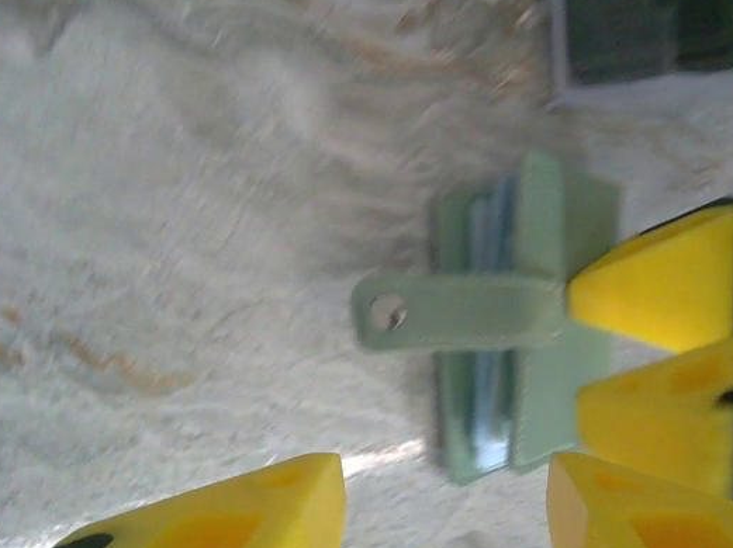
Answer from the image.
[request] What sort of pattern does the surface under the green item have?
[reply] It has a mottled, stone-like pattern of pale grey with some brownish streaks.
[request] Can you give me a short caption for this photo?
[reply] A green card holder with its strap undone lies on a stone-patterned surface, with yellow gripper fingers around it.
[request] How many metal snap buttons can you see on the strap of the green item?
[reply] I can see one metal snap on the strap.
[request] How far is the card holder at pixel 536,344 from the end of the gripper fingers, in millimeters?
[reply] 96 millimetres
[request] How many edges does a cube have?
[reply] A cube has twelve edges.
